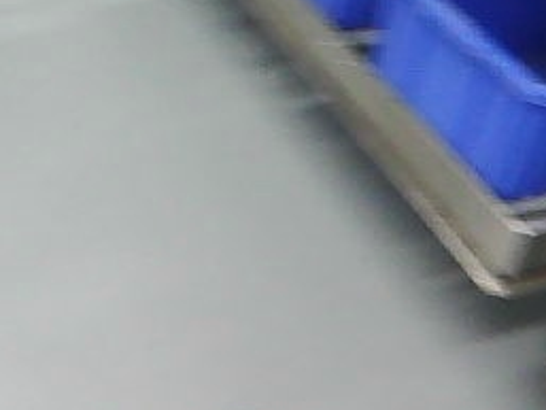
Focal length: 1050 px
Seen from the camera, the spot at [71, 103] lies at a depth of 76 in.
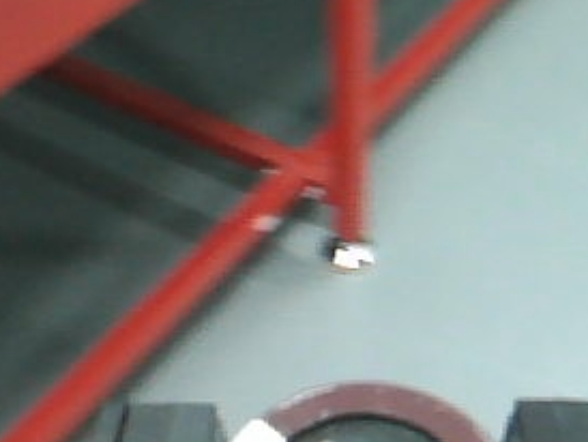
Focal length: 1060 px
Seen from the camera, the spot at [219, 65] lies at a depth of 78 in.
